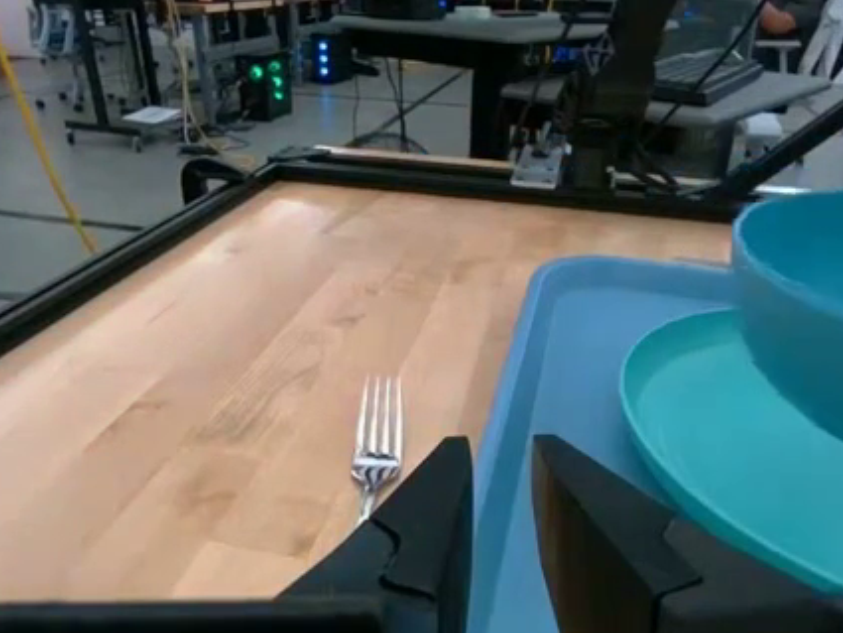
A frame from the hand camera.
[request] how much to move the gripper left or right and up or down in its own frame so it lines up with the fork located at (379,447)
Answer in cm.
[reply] 4.2 centimetres left, 11.9 centimetres down
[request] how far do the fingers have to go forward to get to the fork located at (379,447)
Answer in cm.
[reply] 21.7 centimetres
